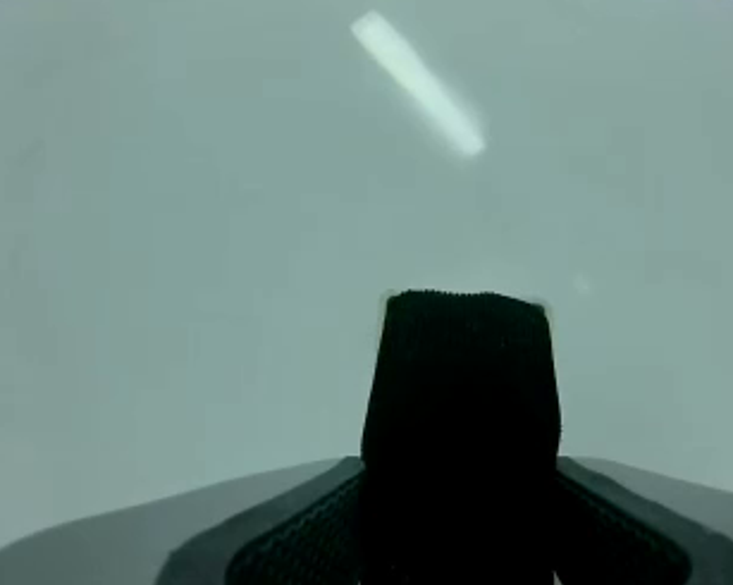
Given 0.3 m, is pixel (421, 247) nearer the camera than that? Answer yes or no.
=> yes
The whiteboard at (144, 230) is how far from the camera? No need to be exact.
=> 0.16 m
Which lies at a shorter distance from the camera: pixel (390, 199) or the eraser at (462, 481)?
=> the eraser at (462, 481)
What's the depth of pixel (409, 168) in this frame? No need to be exact.
=> 0.15 m
Tell me how far into the scene pixel (433, 37) sits, measured from the camera. No need to be exact.
=> 0.17 m
Camera-to-pixel (586, 44) range? No need to be exact.
=> 0.16 m
What's the depth to pixel (313, 180)? No need to be exact.
=> 0.15 m
